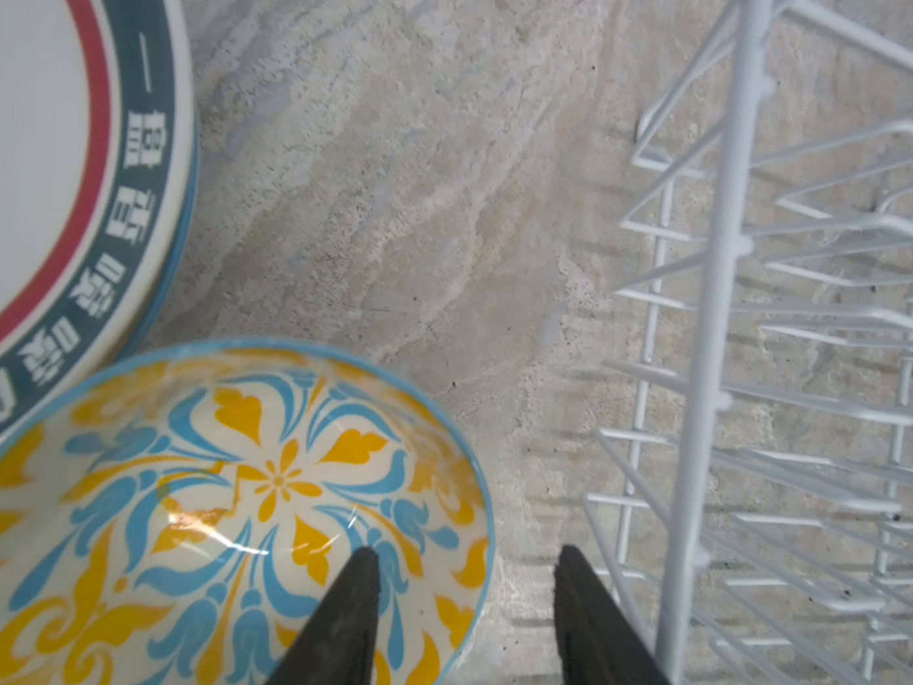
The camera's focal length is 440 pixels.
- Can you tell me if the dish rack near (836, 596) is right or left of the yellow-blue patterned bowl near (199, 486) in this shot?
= right
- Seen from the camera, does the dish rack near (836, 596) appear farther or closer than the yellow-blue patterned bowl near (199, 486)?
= farther
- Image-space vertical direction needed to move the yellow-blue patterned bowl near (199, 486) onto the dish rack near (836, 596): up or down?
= down
